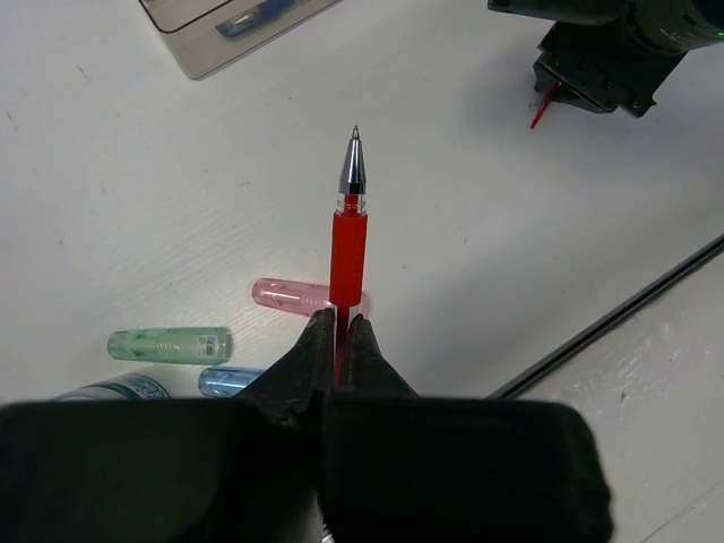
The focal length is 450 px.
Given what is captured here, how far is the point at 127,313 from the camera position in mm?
328

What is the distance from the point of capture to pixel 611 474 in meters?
0.340

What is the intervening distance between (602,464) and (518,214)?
20.4 cm

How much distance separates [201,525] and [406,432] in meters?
0.016

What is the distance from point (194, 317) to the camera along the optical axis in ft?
1.085

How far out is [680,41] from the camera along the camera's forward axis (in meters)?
0.196

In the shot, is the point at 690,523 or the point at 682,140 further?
the point at 682,140

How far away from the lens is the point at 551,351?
347 mm

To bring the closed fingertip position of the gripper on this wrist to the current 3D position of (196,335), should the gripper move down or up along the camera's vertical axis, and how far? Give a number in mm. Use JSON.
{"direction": "down", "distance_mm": 26}

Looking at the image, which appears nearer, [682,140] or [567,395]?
[567,395]

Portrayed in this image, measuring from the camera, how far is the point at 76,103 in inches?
13.34

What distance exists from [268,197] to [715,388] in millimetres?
384

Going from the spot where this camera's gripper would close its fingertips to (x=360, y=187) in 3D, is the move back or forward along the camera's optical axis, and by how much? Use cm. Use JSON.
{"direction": "back", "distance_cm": 2.1}

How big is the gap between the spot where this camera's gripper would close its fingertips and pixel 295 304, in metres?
0.184

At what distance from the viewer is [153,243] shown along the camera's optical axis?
333mm

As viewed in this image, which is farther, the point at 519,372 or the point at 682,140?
the point at 682,140

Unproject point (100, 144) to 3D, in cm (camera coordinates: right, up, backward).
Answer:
(-20.1, 10.1, -33.7)

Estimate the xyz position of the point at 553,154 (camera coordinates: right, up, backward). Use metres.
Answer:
(0.156, 0.099, -0.360)

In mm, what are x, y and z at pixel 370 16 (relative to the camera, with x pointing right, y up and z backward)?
(7, 212, -360)

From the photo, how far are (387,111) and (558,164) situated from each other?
0.477 feet

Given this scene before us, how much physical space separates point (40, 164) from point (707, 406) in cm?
55.2

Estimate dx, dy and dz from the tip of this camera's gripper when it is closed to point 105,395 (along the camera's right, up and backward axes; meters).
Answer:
(-0.145, -0.054, -0.111)

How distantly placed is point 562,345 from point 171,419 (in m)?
0.361

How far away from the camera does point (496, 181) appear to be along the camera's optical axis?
35.5 cm

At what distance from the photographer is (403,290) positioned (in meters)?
0.343
